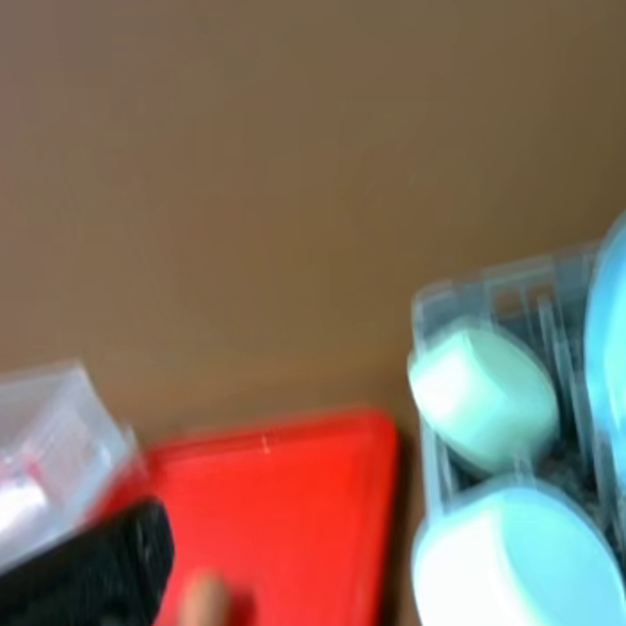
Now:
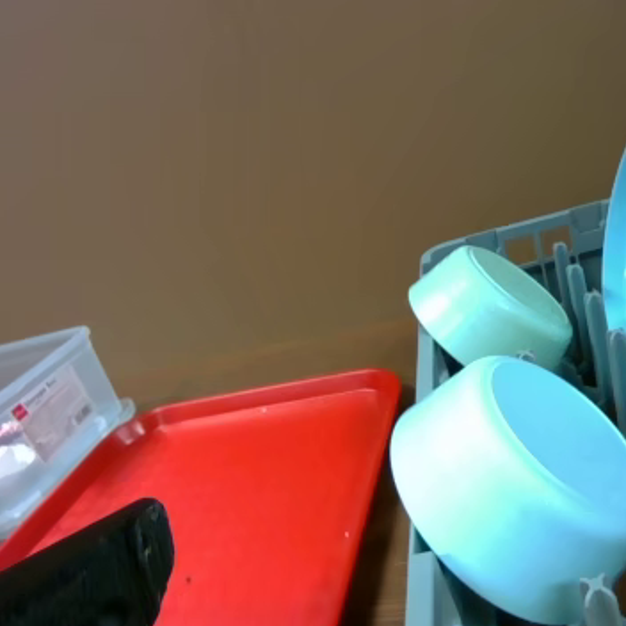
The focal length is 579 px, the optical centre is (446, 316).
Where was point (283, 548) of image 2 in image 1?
[303, 608]
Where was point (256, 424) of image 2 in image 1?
[261, 464]
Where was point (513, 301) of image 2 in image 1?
[507, 399]
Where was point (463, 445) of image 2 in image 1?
[479, 597]
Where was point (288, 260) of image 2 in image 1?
[278, 290]
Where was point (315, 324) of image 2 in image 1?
[306, 347]
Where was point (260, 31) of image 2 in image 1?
[243, 75]
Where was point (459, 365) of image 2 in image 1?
[459, 453]
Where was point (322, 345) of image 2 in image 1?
[315, 371]
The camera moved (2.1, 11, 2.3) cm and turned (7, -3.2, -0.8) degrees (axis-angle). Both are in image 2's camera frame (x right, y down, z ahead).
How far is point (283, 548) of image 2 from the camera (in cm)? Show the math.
Match in image 1: (303, 608)
Lens distortion: small
Corrected for the turn = (303, 608) rotated by (-7, 3.2, 0.8) degrees = (323, 696)
Disparity in y = 696 - 548 = 148 px
Pixels from centre = 696 - 316 = 380 px
Depth = (focal length × move down - pixels from centre × move ahead) / disparity = (579 × 11 - 380 × 2.3) / 148 = (6369 - 874) / 148 = 5495 / 148 = 37.1 cm
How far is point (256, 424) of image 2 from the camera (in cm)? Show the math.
Match in image 1: (261, 464)
Lens distortion: small
Corrected for the turn = (261, 464) rotated by (-7, 3.2, 0.8) degrees = (287, 537)
Disparity in y = 537 - 424 = 113 px
Pixels from centre = 537 - 316 = 221 px
Depth = (focal length × move down - pixels from centre × move ahead) / disparity = (579 × 11 - 221 × 2.3) / 113 = (6369 - 508.3) / 113 = 5860.7 / 113 = 51.9 cm
